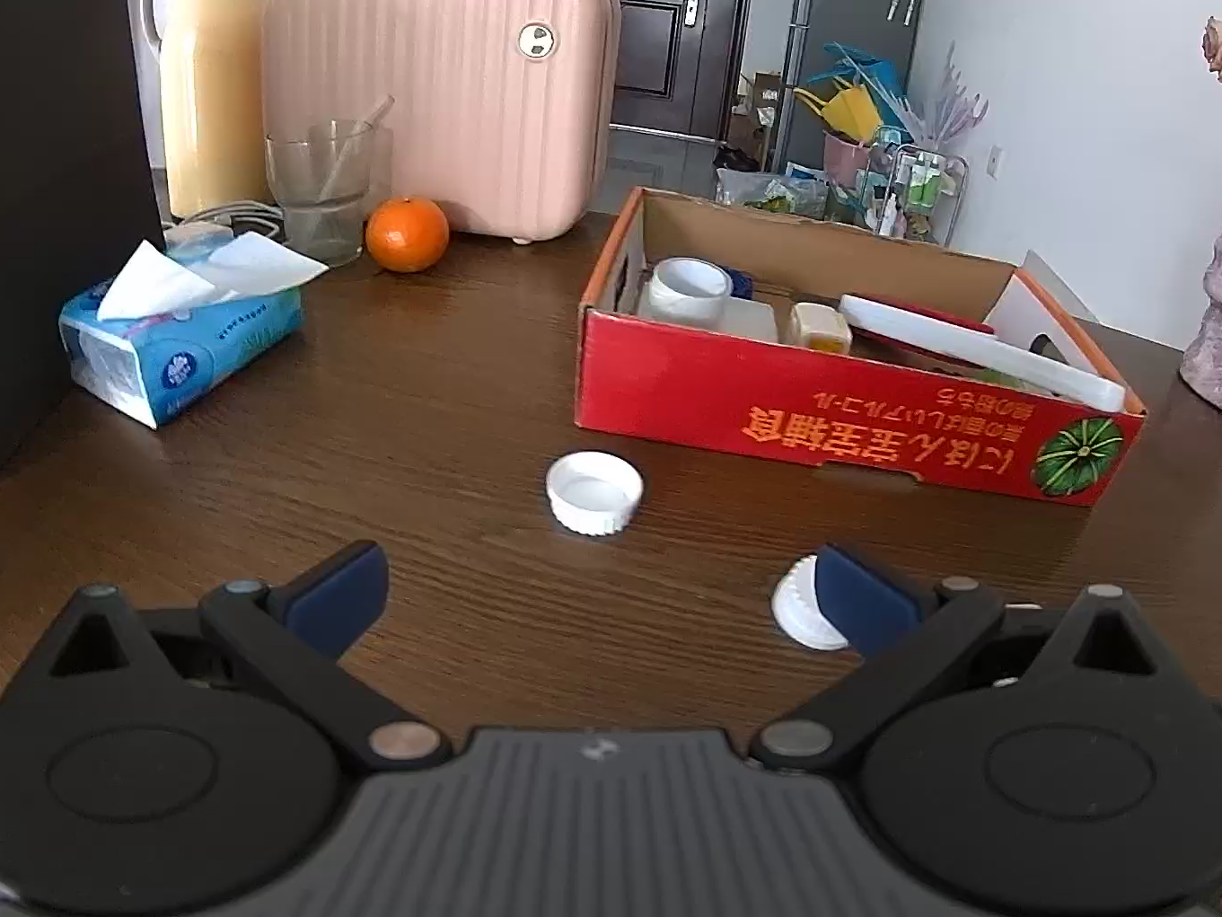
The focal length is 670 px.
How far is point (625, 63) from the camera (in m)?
4.511
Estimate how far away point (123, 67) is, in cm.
35.1
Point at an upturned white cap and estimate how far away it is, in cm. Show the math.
Pixel: (593, 493)
Endpoints: (545, 485), (641, 501)
Span in the image = √((641 − 545)² + (501 − 485)²) = 97 px
Real span ≈ 4.4 cm
Depth = focal length × real span / span in the image = 670 × 4.4 / 97 = 30.4 cm
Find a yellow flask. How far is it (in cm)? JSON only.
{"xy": [210, 62], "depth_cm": 51.4}
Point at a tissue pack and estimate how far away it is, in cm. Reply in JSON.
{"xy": [179, 340], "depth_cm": 32.0}
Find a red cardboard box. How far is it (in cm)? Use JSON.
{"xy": [843, 412], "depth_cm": 32.8}
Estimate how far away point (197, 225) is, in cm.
49.6
